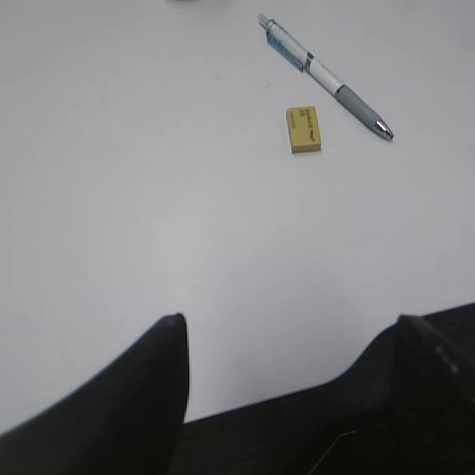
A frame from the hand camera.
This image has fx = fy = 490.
**quick check: the small yellow eraser left or right of the tool tip**
right

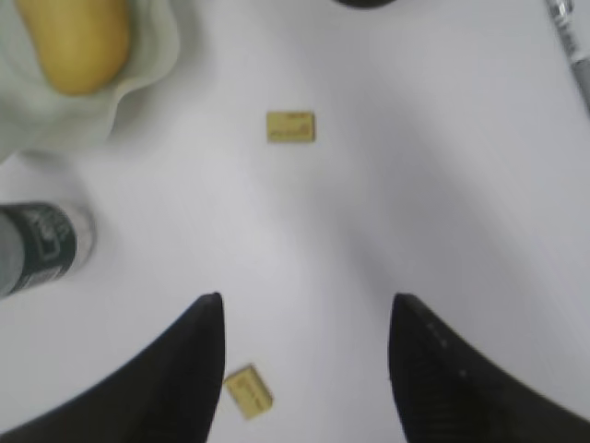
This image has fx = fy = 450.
**quick check: the small yellow eraser at pixel x=253, y=397 left or right of the tool tip**
left

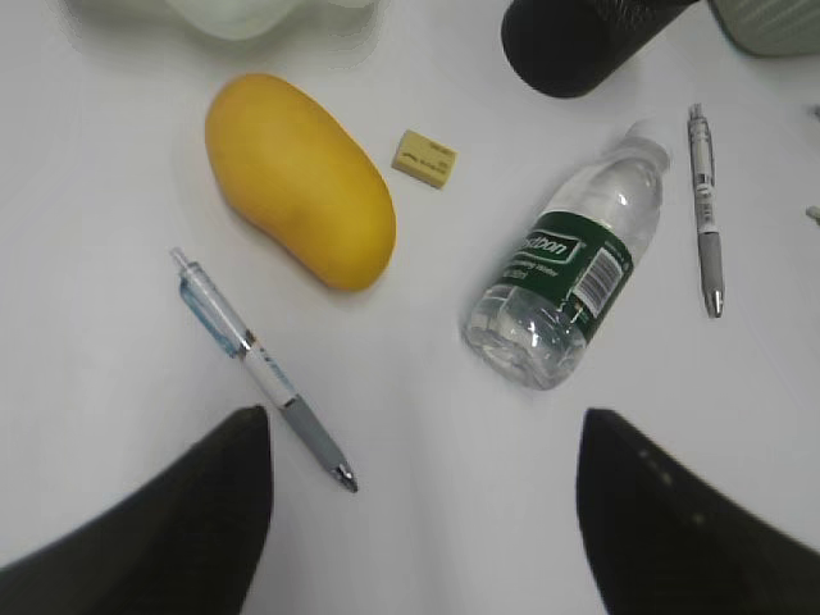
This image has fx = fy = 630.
**quick check: the pen at pixel x=214, y=313 left or right of the tool tip**
left

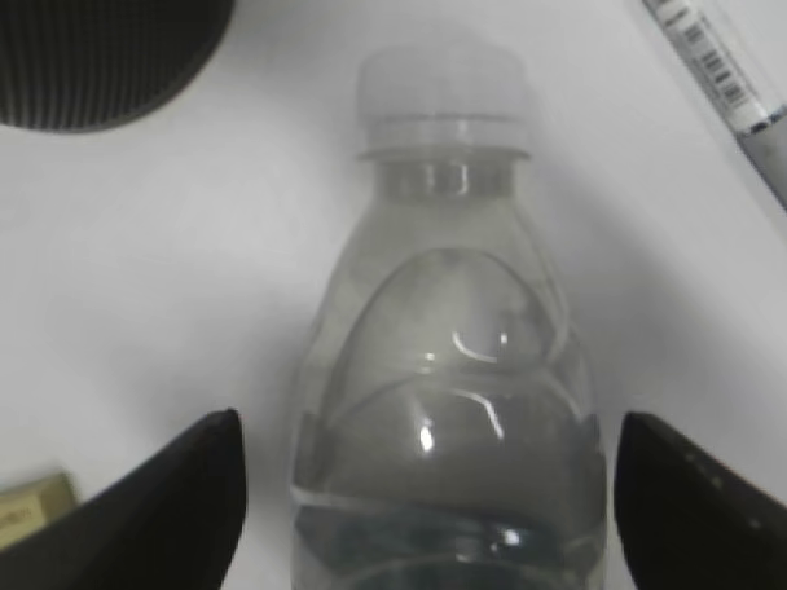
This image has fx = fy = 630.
**quick check: the blue-and-grey pen left or right of the tool tip**
right

